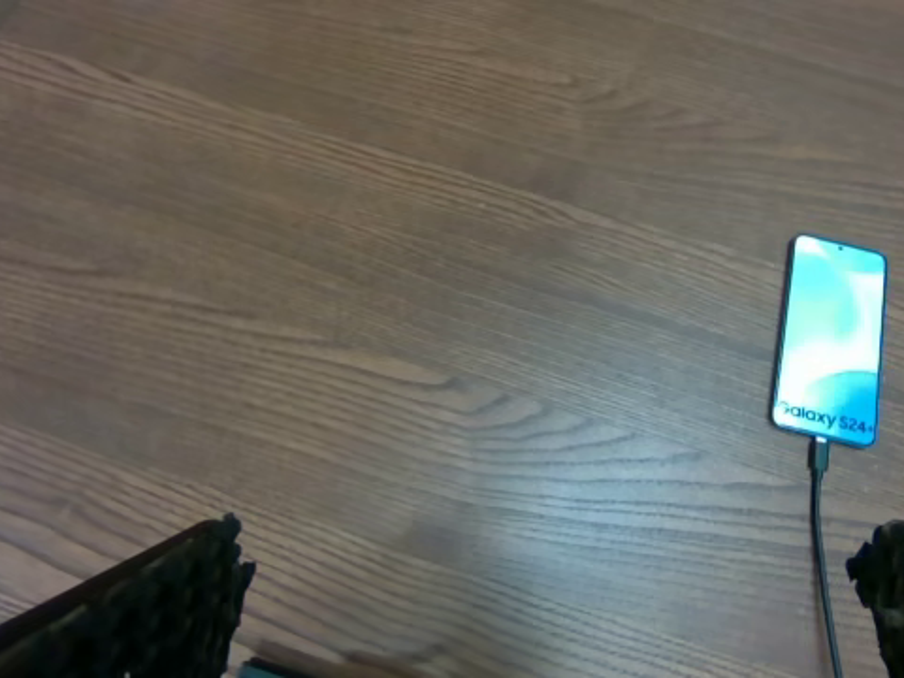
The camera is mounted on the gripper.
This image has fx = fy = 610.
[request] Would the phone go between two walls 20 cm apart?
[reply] Yes.
